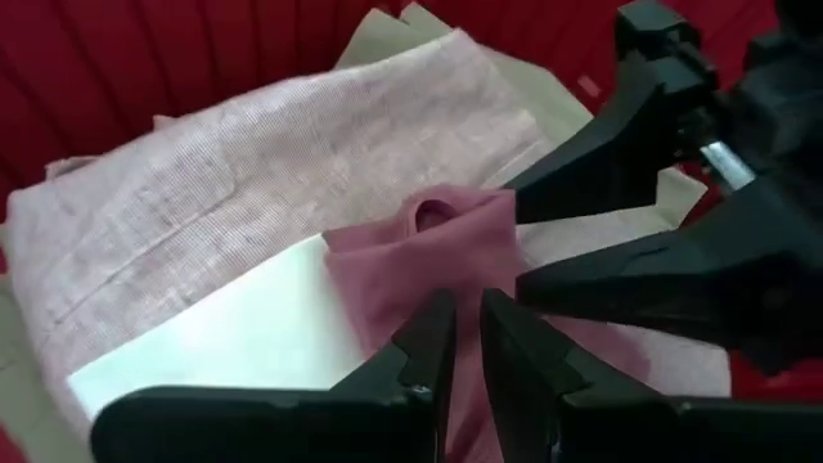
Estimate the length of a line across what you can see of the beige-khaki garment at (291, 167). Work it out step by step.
Physical size ≈ 21.6 cm
Edges: (27, 323), (484, 55)
Size in the image = sqrt((484 - 27)^2 + (323 - 55)^2) = 530 px
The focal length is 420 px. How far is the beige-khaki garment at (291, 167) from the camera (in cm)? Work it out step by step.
Distance from the camera = focal length * physical size / size in the image = 420 * 21.6 / 530 = 17.1 cm
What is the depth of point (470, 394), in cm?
11.7
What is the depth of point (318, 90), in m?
0.170
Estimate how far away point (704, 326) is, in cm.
11.8
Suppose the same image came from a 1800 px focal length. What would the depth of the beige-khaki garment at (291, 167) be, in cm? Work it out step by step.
Distance from the camera = focal length * physical size / size in the image = 1800 * 21.6 / 530 = 73.4 cm
